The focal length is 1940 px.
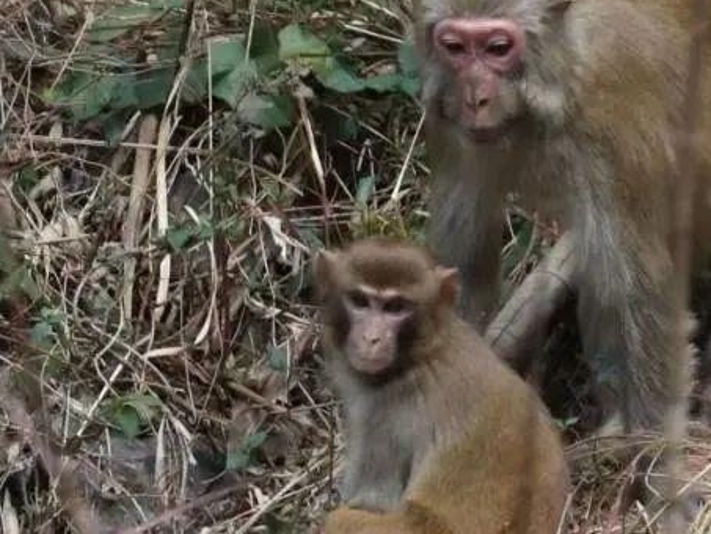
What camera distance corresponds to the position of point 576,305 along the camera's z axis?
8.57 m

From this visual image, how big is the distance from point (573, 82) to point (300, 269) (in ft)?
6.39

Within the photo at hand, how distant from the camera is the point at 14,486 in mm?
8444

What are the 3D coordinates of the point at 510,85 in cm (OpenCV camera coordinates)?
(59, -69, 738)

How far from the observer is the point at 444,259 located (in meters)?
8.23

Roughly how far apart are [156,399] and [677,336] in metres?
5.66

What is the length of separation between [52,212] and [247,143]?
975mm

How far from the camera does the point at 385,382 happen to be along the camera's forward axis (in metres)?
6.73

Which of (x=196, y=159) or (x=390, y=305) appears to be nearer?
(x=390, y=305)

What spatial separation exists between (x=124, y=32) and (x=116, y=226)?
40.2 inches

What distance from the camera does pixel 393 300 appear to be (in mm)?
6632

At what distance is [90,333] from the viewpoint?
8710 millimetres

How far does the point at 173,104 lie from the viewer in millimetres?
9271

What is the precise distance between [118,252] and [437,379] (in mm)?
2763

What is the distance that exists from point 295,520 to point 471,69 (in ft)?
6.59

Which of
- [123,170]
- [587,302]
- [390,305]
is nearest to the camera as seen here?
[390,305]

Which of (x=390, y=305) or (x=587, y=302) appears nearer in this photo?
(x=390, y=305)

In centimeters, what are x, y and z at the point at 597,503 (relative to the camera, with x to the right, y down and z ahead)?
(93, 91, 749)

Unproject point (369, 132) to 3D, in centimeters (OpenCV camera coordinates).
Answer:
(7, -65, 936)

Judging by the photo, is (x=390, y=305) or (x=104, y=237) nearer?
(x=390, y=305)

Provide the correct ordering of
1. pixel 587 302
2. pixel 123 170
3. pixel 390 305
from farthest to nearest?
pixel 123 170, pixel 587 302, pixel 390 305

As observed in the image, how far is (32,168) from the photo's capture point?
922cm

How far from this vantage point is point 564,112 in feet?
24.5
